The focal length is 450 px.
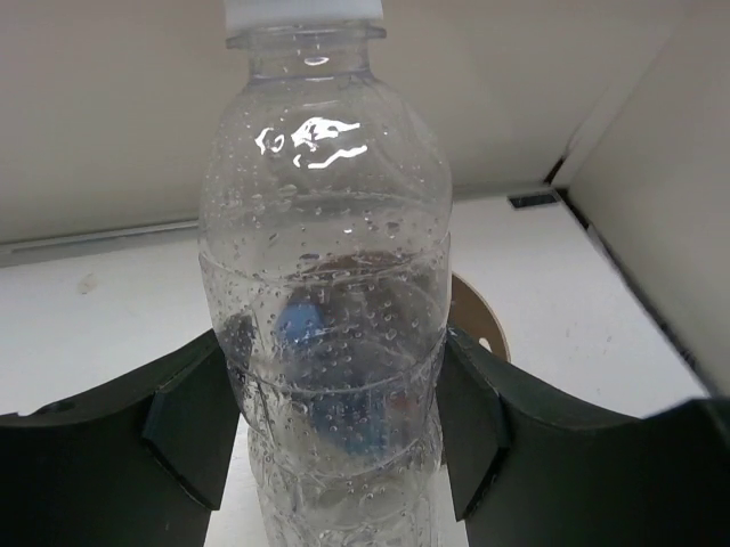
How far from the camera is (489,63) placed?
2.087 ft

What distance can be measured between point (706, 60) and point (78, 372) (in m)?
0.972

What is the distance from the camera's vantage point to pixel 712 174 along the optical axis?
681 mm

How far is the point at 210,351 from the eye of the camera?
115mm

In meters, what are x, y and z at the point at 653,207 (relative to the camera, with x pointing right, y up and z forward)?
(0.524, 0.124, 0.783)

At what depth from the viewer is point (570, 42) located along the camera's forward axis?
0.648 m

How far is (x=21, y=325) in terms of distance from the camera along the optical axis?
56.5 centimetres

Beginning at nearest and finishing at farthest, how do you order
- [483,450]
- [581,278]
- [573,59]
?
[483,450]
[573,59]
[581,278]

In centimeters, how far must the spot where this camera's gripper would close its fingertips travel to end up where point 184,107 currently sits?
50.4

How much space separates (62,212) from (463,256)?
609 mm

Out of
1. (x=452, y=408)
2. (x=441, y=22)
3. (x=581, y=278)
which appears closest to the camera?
(x=452, y=408)

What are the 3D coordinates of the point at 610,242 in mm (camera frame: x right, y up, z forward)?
(505, 71, 881)

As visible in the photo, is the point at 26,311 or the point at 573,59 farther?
the point at 573,59

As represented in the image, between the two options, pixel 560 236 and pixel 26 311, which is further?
pixel 560 236

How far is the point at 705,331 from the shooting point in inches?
28.86

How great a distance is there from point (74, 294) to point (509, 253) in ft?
2.200

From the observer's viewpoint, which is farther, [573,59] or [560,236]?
[560,236]

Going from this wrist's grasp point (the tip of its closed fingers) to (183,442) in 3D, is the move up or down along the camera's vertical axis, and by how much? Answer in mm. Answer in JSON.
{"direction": "down", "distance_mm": 18}

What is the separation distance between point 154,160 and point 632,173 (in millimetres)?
804

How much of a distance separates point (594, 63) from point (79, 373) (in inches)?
33.81

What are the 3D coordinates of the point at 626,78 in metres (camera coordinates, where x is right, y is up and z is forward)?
(0.453, 0.335, 0.742)

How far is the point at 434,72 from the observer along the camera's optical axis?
2.034ft

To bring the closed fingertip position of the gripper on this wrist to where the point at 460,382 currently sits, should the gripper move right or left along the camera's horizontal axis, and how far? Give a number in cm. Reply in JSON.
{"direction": "right", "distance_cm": 3.0}

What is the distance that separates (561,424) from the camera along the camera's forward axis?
0.064m

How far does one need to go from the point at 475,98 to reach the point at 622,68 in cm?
26.2

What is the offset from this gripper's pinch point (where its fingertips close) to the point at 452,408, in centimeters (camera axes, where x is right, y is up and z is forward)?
(3.0, -1.7, -3.3)

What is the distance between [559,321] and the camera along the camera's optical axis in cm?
70.3
